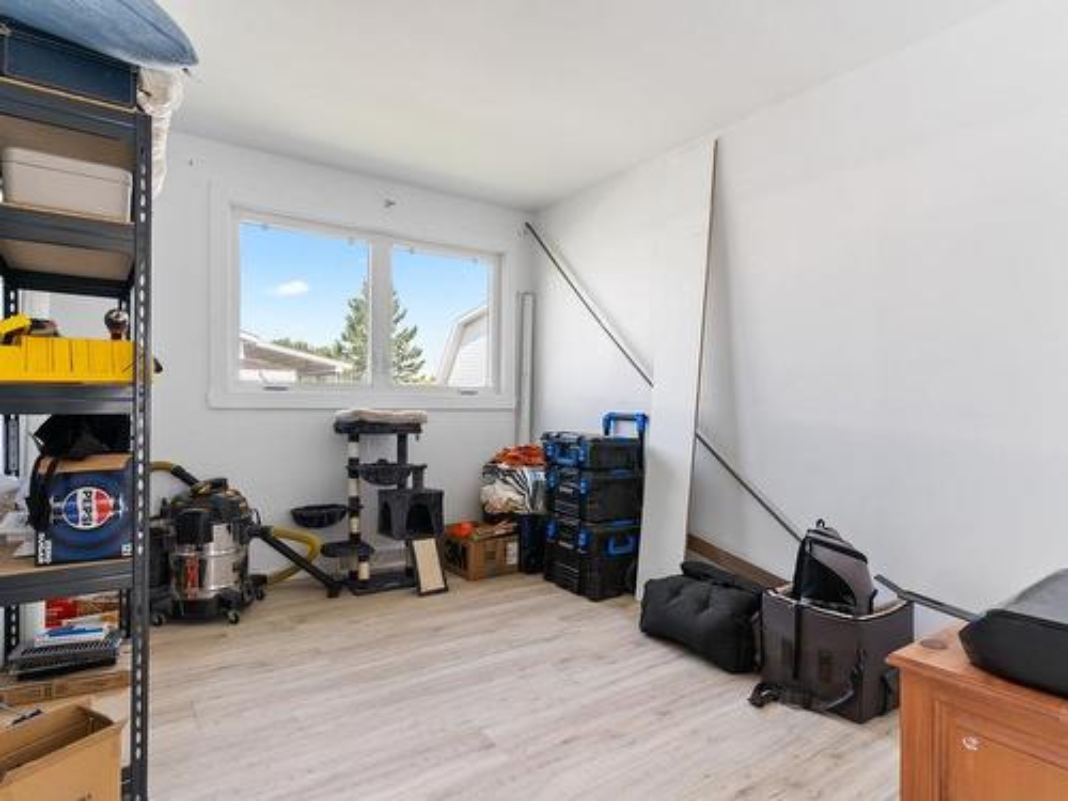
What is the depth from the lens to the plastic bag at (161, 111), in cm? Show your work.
Edges: (163, 68), (155, 197)
True size across the view ≈ 32.8 cm
Size in pixels = √((163 - 155)² + (197 - 68)²) = 129 px
Focal length ≈ 610 px
Depth = focal length · true size / size in pixels = 610 · 32.8 / 129 = 155.1 cm
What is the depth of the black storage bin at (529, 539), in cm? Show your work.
Edges: (531, 513), (531, 573)
True size across the view ≈ 40.1 cm
Size in pixels = 573 - 513 = 60 px
Depth = focal length · true size / size in pixels = 610 · 40.1 / 60 = 407.7 cm
